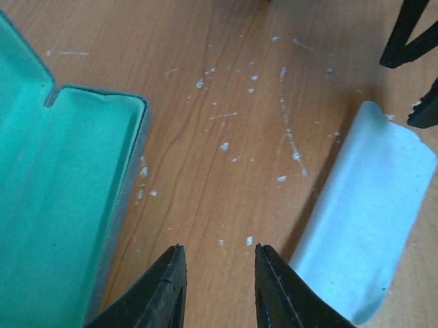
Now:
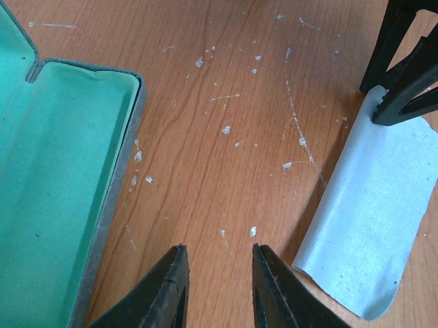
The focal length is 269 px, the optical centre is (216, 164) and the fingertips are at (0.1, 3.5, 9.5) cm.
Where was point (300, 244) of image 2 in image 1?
[293, 253]
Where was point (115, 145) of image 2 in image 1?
[123, 162]
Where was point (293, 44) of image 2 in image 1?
[288, 63]
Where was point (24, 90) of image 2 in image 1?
[43, 114]
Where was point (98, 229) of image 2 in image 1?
[108, 239]
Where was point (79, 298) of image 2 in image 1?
[91, 302]
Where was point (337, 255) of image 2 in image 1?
[328, 263]
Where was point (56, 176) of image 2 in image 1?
[70, 191]
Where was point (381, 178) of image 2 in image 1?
[372, 190]
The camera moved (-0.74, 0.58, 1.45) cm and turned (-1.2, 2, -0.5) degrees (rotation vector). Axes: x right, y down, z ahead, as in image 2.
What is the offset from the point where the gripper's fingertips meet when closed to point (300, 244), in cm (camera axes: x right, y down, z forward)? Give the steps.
Same point in image 1: (293, 253)
Lens distortion: small
Corrected for the turn = (293, 253) rotated by (1.2, -2, 0.5) degrees = (282, 247)
Parallax in x = 282 - 300 = -18 px
Pixels from centre = 282 - 216 = 66 px
Depth = (focal length * move right - pixels from centre * move ahead) / parallax = (269 * (-0.74) - 66 * 1.45) / (-18) = (-199.06 - 95.7) / (-18) = -294.76 / (-18) = 16.4 cm
Right of the camera = (x - centre x) * depth / focal length = (300 - 216) * 16.4 / 269 = 5.1 cm
Down from the camera = (y - centre y) * depth / focal length = (244 - 164) * 16.4 / 269 = 4.9 cm
Offset = (right, down, depth) - fingertips = (5.1, 4.9, 16.4) - (0.1, 3.5, 9.5) = (5.0, 1.4, 6.9) cm
Would the fingertips close on that exact spot? no
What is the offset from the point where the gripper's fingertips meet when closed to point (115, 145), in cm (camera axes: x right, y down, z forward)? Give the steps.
Same point in image 1: (123, 162)
Lens distortion: small
Corrected for the turn = (123, 162) rotated by (1.2, -2, 0.5) degrees = (112, 155)
Parallax in y = 155 - 145 = 10 px
Pixels from centre = 155 - 164 = -9 px
Depth = (focal length * move down - pixels from centre * move ahead) / parallax = (269 * 0.58 - (-9) * 1.45) / 10 = (156.02 - (-13.05)) / 10 = 169.07 / 10 = 16.9 cm
Right of the camera = (x - centre x) * depth / focal length = (115 - 216) * 16.9 / 269 = -6.3 cm
Down from the camera = (y - centre y) * depth / focal length = (145 - 164) * 16.9 / 269 = -1.2 cm
Offset = (right, down, depth) - fingertips = (-6.3, -1.2, 16.9) - (0.1, 3.5, 9.5) = (-6.4, -4.7, 7.4) cm
Would the fingertips close on that exact spot? no
